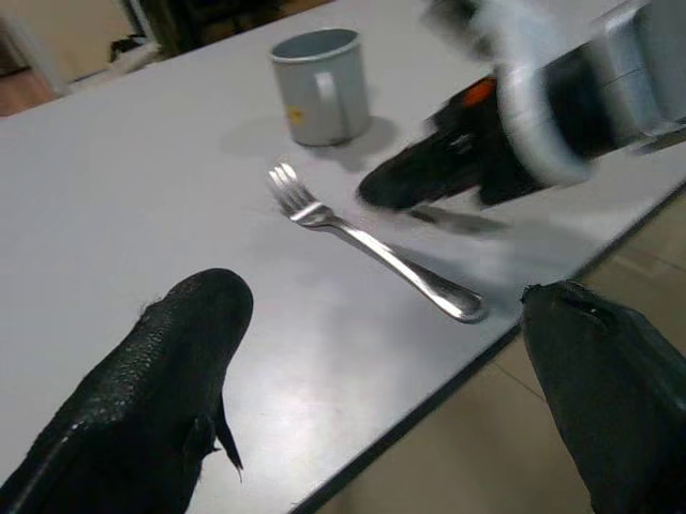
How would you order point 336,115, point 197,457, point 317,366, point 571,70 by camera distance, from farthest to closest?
point 336,115 > point 317,366 > point 571,70 > point 197,457

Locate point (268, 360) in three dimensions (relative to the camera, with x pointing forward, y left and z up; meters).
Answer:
(0.234, 0.042, -0.056)

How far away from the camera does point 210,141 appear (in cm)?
42.2

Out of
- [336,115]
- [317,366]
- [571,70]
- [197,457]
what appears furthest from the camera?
[336,115]

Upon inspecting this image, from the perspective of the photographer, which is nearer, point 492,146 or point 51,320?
point 492,146

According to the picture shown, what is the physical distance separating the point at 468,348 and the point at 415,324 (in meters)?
0.031

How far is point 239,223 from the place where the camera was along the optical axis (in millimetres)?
320

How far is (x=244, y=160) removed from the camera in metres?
0.387

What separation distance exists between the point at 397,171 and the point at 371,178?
22 mm

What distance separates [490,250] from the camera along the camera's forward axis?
26.6cm

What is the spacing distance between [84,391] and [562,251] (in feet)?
0.852

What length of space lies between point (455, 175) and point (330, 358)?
0.113 m

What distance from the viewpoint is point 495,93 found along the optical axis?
0.174 m

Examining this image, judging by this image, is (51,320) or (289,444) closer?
(289,444)

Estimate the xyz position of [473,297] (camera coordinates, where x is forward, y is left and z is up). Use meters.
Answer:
(0.241, -0.070, -0.022)

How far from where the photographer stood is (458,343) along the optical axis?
0.744ft

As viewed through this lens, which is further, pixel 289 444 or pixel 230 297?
pixel 289 444

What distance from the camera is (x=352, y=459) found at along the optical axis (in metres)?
0.193

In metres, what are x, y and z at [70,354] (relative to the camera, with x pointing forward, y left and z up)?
(0.252, 0.162, -0.057)

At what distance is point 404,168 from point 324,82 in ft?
0.468

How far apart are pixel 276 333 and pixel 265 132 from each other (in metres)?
0.244

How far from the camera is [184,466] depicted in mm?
69

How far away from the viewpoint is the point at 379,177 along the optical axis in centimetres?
23.6
